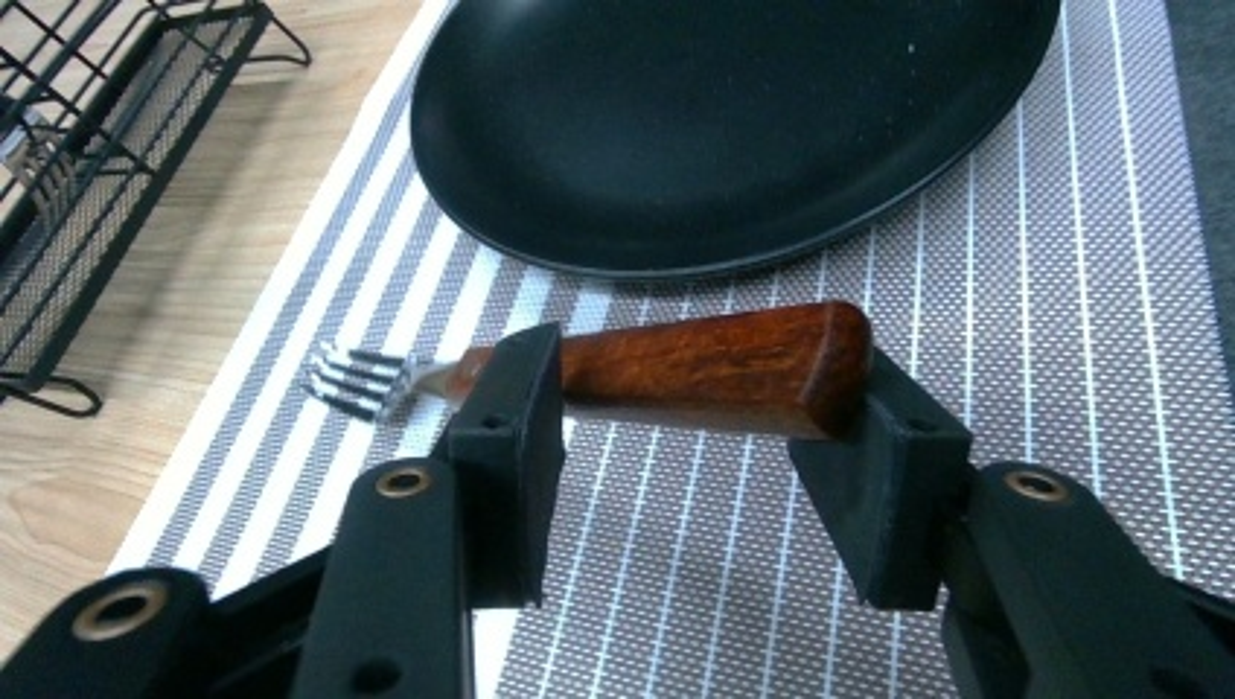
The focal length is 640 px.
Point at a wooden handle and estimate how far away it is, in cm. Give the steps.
Location: (747, 371)
Opposite edges: (717, 318), (717, 426)
Size in pixels = 426 - 318 = 108 px
Real size ≈ 1.5 cm
Depth = focal length · real size / size in pixels = 640 · 1.5 / 108 = 8.9 cm
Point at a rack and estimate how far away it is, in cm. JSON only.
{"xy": [109, 103], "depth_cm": 30.9}
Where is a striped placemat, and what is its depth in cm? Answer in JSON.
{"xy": [1026, 281], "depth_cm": 16.4}
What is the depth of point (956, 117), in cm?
16.9
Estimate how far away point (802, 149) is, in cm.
19.5
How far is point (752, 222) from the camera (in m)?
0.178
